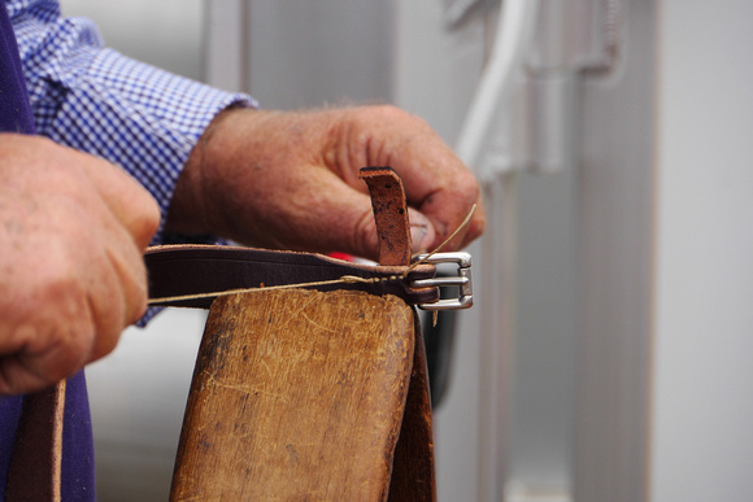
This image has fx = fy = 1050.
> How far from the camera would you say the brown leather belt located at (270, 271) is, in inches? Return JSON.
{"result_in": 18.3}
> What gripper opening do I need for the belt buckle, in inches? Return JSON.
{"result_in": 1.0}
